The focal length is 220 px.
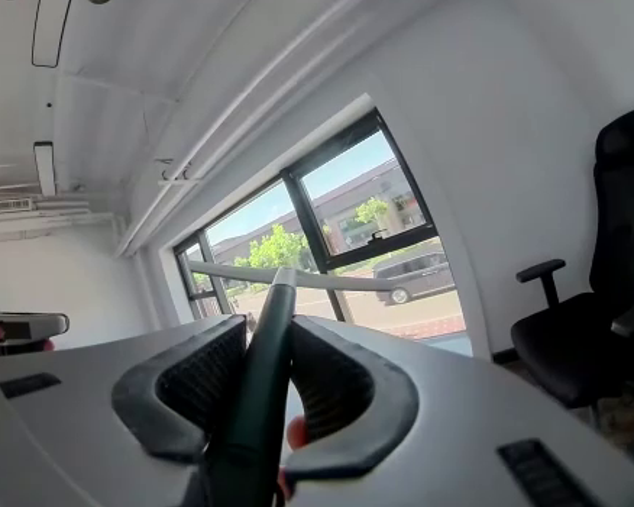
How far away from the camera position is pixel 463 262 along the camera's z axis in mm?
1153

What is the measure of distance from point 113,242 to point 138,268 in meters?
0.72

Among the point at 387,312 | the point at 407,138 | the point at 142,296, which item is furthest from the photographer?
the point at 142,296

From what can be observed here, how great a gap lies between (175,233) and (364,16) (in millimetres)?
3009

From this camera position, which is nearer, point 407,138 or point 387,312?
point 407,138

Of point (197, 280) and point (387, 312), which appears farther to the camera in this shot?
point (197, 280)

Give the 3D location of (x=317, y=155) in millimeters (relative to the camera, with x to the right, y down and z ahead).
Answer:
(26, -774, 1645)

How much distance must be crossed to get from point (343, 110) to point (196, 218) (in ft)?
6.37

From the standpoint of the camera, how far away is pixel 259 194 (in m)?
2.11

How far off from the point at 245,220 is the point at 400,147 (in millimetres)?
1793

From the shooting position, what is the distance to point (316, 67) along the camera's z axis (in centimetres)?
100.3

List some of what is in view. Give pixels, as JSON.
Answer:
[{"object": "window", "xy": [368, 219]}, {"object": "blade", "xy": [243, 274]}, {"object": "handle", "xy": [254, 420]}]

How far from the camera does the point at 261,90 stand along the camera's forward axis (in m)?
1.06

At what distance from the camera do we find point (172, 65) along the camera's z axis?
4.452ft

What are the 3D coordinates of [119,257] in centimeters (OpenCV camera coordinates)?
(-361.1, 24.0, 309.3)

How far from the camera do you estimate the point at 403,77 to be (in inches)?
39.03

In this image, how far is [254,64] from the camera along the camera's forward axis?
2.741 feet

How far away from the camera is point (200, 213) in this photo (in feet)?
7.07
